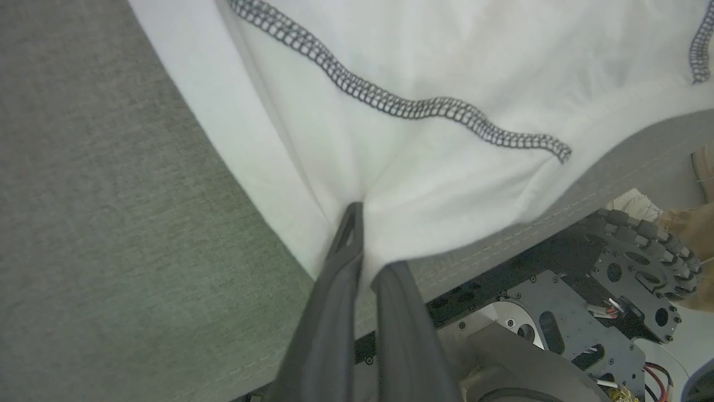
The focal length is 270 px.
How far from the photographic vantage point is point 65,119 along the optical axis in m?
0.098

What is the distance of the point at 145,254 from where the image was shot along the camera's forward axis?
10.9 cm

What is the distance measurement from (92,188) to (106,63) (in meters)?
0.048

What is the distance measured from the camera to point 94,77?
0.322ft

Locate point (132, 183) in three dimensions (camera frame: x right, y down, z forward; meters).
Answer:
(-0.088, -0.003, 0.106)

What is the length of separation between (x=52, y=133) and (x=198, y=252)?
70mm

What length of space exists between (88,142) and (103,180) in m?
0.015

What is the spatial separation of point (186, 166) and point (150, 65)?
0.040m

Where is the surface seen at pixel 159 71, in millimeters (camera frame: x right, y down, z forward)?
(-75, -46, 103)

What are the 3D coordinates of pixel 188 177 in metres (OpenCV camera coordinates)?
(-0.065, -0.006, 0.107)

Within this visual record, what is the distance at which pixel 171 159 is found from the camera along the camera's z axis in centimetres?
10.6

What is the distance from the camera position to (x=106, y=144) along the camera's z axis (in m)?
0.102

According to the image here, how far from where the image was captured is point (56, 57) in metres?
0.094

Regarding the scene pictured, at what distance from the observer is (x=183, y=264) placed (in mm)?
111

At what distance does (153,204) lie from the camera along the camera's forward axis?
0.107 m

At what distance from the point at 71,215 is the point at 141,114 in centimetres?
4.8

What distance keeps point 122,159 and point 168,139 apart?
0.064 ft

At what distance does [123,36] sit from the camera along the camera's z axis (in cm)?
9.8
